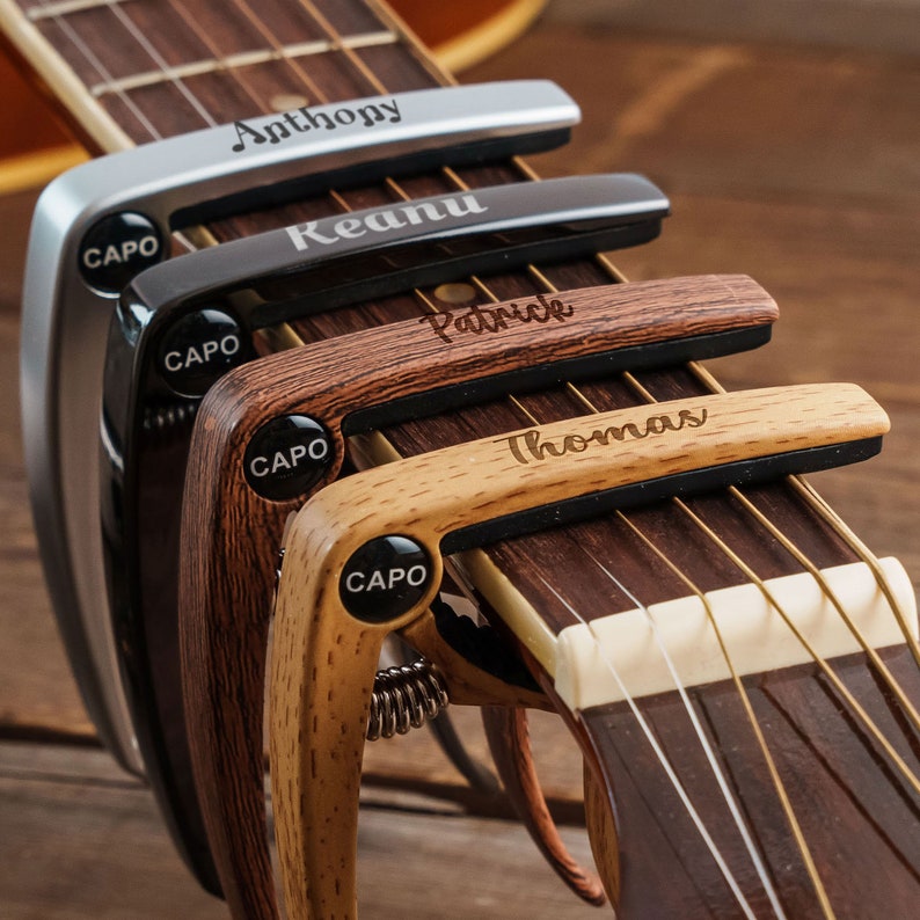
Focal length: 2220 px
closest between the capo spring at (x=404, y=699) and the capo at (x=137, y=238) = The capo spring
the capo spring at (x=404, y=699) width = 8 millimetres
